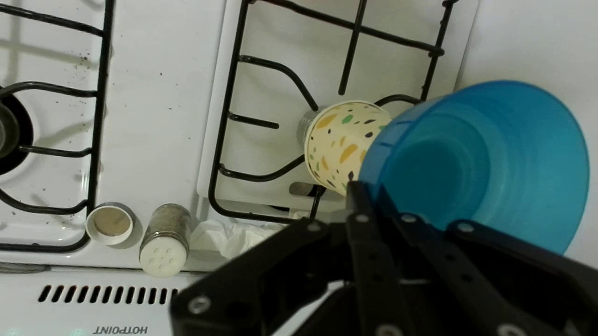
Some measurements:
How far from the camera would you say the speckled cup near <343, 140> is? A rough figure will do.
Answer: 25 cm
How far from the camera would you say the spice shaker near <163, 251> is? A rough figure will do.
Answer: 30 cm
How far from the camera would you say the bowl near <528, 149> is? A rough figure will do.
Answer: 19 cm
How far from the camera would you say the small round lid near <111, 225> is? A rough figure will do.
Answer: 37 cm
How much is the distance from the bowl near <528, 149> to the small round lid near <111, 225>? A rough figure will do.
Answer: 38 cm
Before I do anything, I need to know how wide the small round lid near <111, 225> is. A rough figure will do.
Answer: 4 cm
